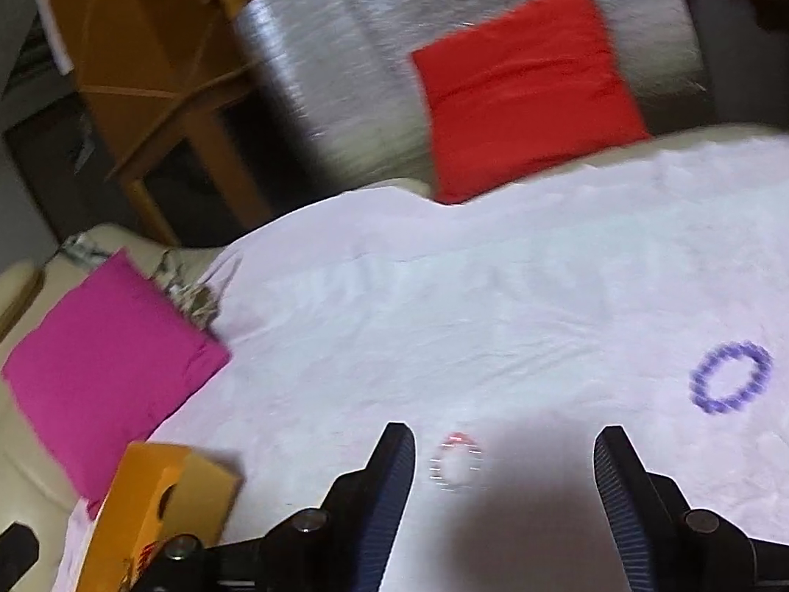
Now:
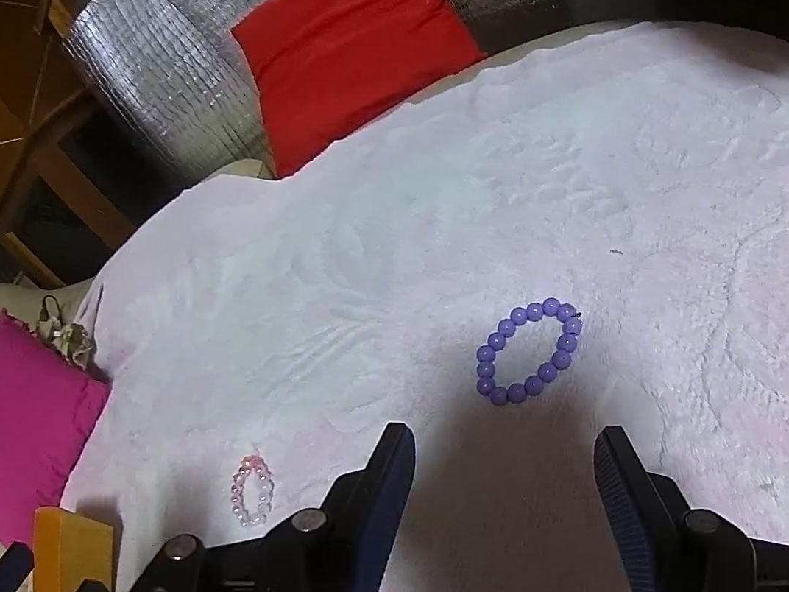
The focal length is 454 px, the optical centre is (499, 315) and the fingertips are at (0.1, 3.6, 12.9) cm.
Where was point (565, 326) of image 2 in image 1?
[760, 364]
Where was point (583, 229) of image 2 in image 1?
[769, 297]
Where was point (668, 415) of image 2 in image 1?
out of view
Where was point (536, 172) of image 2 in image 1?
[728, 248]
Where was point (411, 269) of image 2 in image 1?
[626, 304]
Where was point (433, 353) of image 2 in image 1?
[654, 369]
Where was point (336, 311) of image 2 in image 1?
[552, 325]
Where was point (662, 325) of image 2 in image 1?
out of view
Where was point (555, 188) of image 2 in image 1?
[745, 263]
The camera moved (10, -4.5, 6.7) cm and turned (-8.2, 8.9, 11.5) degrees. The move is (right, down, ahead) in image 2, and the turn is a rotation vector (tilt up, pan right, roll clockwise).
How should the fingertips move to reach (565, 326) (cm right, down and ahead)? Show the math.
In image 1: (760, 364)
Lens distortion: too large to triangulate
Depth ≈ 23.2 cm
Right of the camera = (x − centre x) × depth ÷ focal length = (565 − 499) × 23.2 ÷ 454 = 3.4 cm
Down from the camera = (y − centre y) × depth ÷ focal length = (326 − 315) × 23.2 ÷ 454 = 0.6 cm
Offset = (right, down, depth) − fingertips = (3.4, 0.6, 23.2) − (0.1, 3.6, 12.9) = (3.3, -3.0, 10.3) cm
If I closed now, would that point be between the fingertips? no
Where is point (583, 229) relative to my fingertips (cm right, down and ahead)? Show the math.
In image 1: (769, 297)
Lens distortion: too large to triangulate
Depth ≈ 26.4 cm
Right of the camera ≈ 5.0 cm
Down from the camera ≈ -5.1 cm
Offset = (right, down, depth) − fingertips = (5.0, -5.1, 26.4) − (0.1, 3.6, 12.9) = (4.9, -8.7, 13.5) cm
If I closed now, would that point be between the fingertips? no
